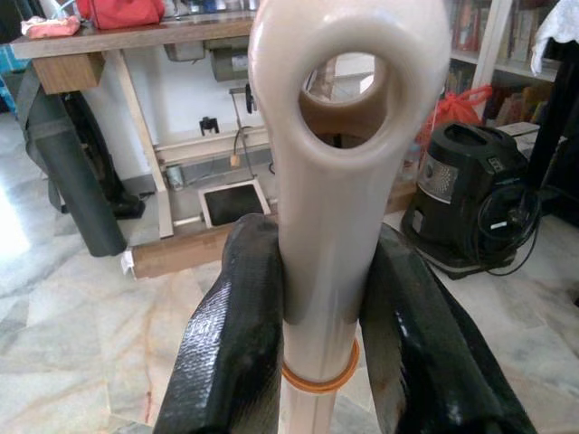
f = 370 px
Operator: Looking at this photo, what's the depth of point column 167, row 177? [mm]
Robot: 1562
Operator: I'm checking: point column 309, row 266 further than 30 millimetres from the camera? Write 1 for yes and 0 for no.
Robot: 1
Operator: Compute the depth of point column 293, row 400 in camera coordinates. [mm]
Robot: 113
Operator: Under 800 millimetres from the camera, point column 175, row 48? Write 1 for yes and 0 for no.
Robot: 0
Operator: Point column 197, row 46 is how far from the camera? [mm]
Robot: 1044
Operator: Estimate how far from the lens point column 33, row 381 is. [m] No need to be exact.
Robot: 0.92
